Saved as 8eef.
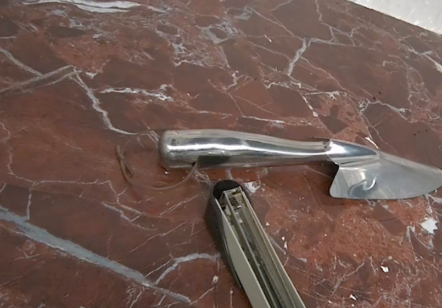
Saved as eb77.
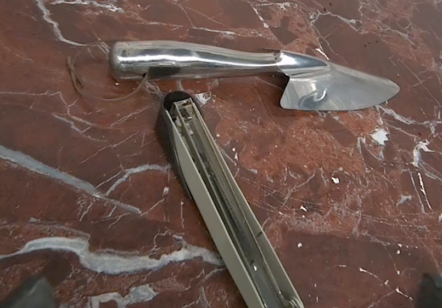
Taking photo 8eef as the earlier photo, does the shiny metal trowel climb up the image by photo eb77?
yes

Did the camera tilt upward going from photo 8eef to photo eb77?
no

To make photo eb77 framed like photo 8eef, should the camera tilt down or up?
up

